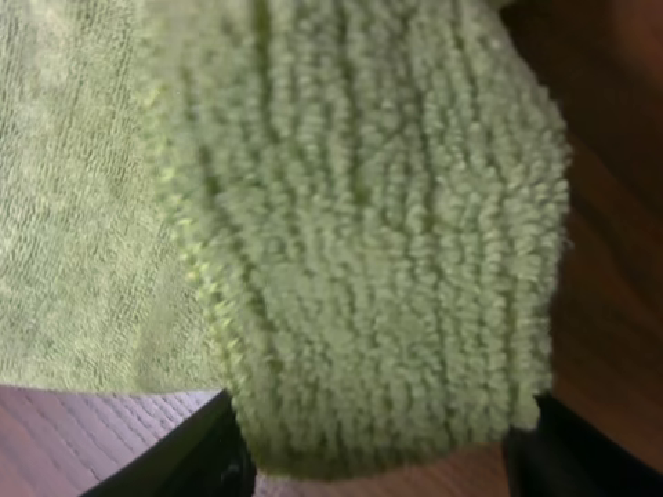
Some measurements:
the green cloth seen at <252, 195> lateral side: left
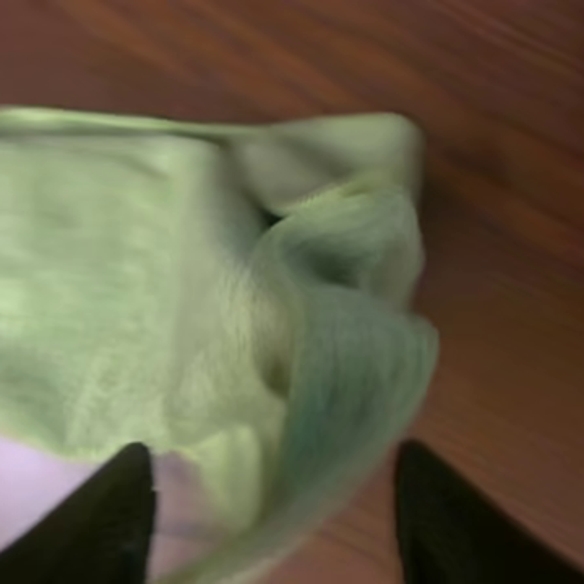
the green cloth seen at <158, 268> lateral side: left
